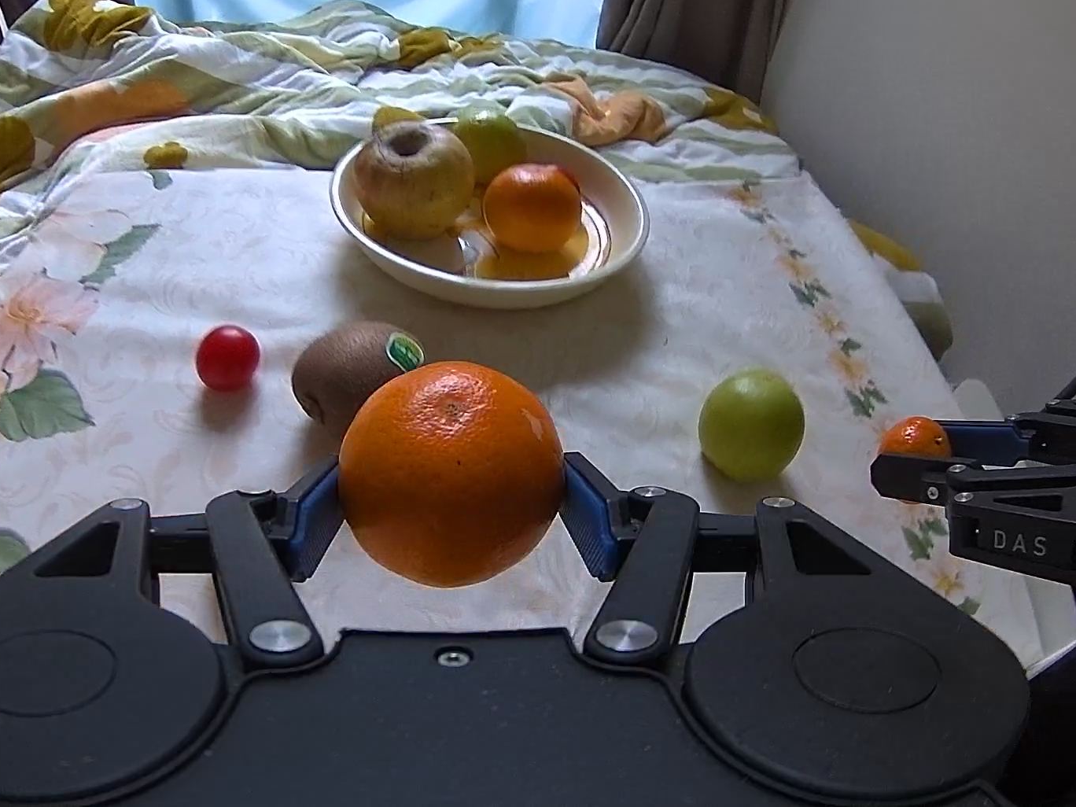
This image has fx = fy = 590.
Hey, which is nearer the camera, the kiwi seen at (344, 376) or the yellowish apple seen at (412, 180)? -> Pretty sure it's the kiwi.
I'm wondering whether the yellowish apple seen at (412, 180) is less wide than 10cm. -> Yes
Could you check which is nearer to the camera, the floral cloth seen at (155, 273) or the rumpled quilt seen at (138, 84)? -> That's the floral cloth.
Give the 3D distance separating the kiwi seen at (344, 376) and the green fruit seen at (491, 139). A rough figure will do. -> Estimated: 21cm.
